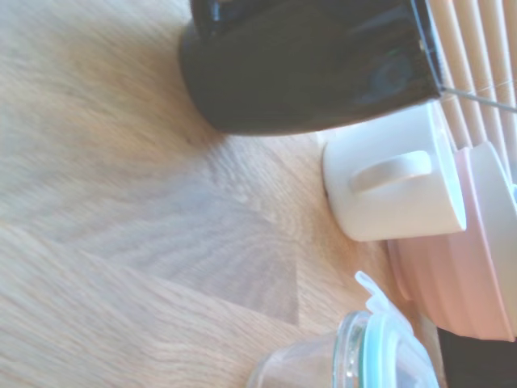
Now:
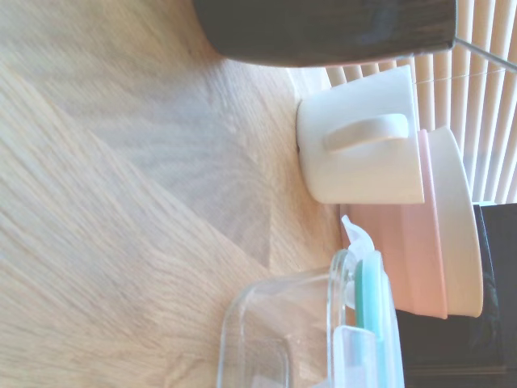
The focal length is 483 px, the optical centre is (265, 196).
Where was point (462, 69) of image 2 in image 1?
[507, 78]
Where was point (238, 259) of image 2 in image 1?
[259, 326]
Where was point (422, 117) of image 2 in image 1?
[472, 129]
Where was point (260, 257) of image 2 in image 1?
[286, 316]
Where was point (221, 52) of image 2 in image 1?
[224, 130]
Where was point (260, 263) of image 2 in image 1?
[287, 322]
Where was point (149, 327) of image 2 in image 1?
out of view
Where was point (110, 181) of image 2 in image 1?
[105, 290]
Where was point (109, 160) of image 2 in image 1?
[103, 271]
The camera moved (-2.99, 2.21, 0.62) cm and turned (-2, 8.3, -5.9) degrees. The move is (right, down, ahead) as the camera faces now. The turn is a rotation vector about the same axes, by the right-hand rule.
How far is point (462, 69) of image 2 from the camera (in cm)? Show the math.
Same point in image 1: (507, 78)
Lens distortion: small
Corrected for the turn = (507, 78) rotated by (2, -8.3, 5.9) degrees = (437, 88)
Parallax in x = 437 − 462 = -25 px
Pixels from centre = 437 − 265 = 172 px
Depth = (focal length × move right − pixels from centre × move ahead) / parallax = (483 × (-2.99) − 172 × 0.62) / (-25) = (-1444.17 − 106.64) / (-25) = -1550.81 / (-25) = 62.0 cm
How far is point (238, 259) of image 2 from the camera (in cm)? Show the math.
Same point in image 1: (259, 326)
Lens distortion: small
Corrected for the turn = (259, 326) rotated by (2, -8.3, 5.9) degrees = (176, 305)
Parallax in x = 176 − 238 = -62 px
Pixels from centre = 176 − 265 = -89 px
Depth = (focal length × move right − pixels from centre × move ahead) / parallax = (483 × (-2.99) − (-89) × 0.62) / (-62) = (-1444.17 − (-55.18)) / (-62) = -1388.99 / (-62) = 22.4 cm
